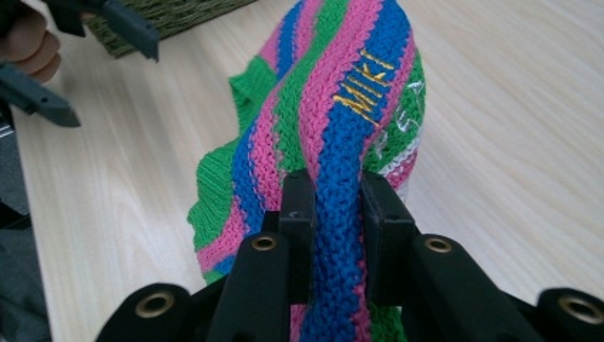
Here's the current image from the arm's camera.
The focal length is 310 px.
the spot at pixel (x=14, y=201) observed depth: 107.6 centimeters
lens-to-spot at pixel (x=375, y=32) distance: 11.6 centimeters
depth to the spot at pixel (x=299, y=272): 7.5 centimeters
the spot at pixel (x=34, y=270) compared to the spot at pixel (x=563, y=211), nearer: the spot at pixel (x=563, y=211)
depth reading for the spot at pixel (x=275, y=53): 17.4 centimeters
sensor-to-spot at pixel (x=130, y=230) distance: 24.1 centimeters
